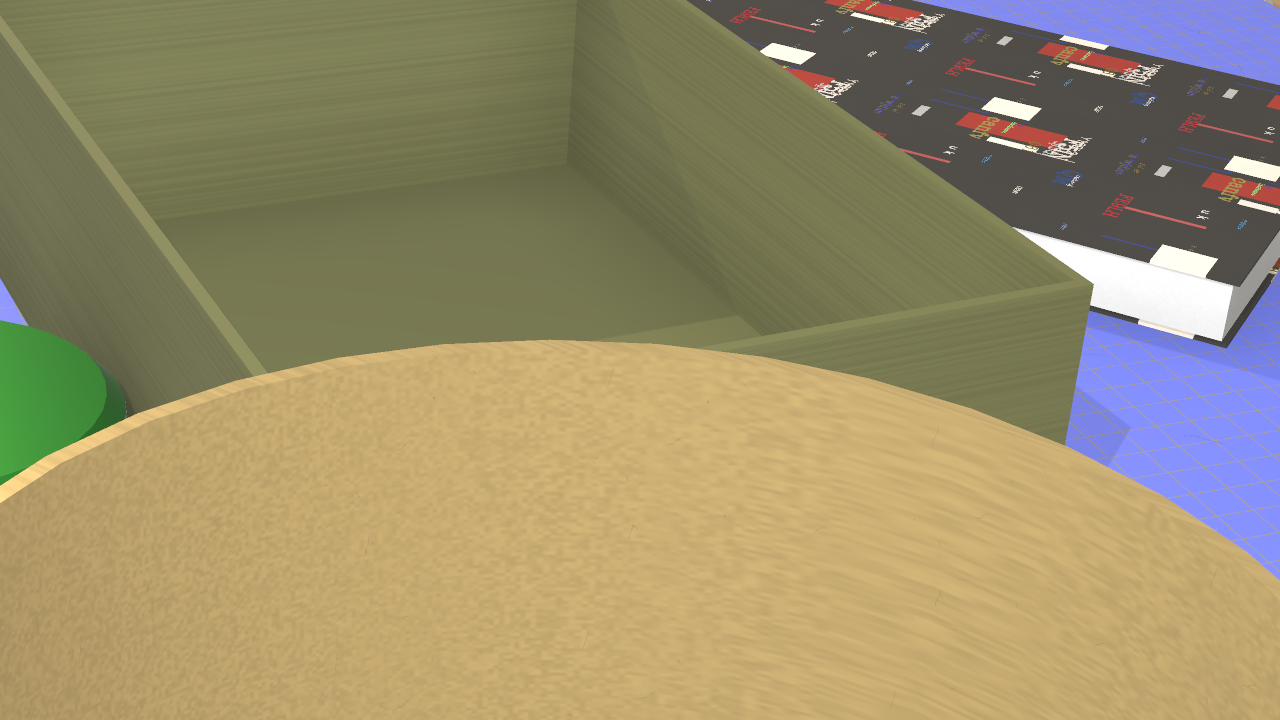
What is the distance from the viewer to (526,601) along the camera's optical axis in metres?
0.401

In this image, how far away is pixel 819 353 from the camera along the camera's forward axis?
48.0 centimetres

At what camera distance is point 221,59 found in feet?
2.163

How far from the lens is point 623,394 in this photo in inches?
15.16

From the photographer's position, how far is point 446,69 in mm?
694

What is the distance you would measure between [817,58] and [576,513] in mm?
409

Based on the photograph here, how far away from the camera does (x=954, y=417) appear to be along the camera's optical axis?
371mm

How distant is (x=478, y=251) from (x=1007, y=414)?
20.5cm

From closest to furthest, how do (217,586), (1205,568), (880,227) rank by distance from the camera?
(1205,568), (217,586), (880,227)

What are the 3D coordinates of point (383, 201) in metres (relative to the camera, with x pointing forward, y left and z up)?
(0.695, 0.075, 0.046)

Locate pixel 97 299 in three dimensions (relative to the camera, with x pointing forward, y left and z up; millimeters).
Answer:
(545, 125, 14)

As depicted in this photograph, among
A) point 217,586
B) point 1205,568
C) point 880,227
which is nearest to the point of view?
point 1205,568

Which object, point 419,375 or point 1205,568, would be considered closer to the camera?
point 1205,568

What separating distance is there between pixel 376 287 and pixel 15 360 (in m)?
0.136

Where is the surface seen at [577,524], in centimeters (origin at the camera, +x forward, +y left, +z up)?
(39.6, 1.0, -2.7)

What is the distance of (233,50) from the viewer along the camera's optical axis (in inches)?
25.98

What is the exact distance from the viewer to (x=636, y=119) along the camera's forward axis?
68.2 centimetres

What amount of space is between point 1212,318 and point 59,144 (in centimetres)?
31.4

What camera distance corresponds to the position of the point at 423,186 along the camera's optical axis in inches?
27.80

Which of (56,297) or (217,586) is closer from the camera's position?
(217,586)

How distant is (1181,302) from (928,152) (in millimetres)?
96

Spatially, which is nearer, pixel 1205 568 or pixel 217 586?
pixel 1205 568

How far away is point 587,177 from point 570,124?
0.059 feet
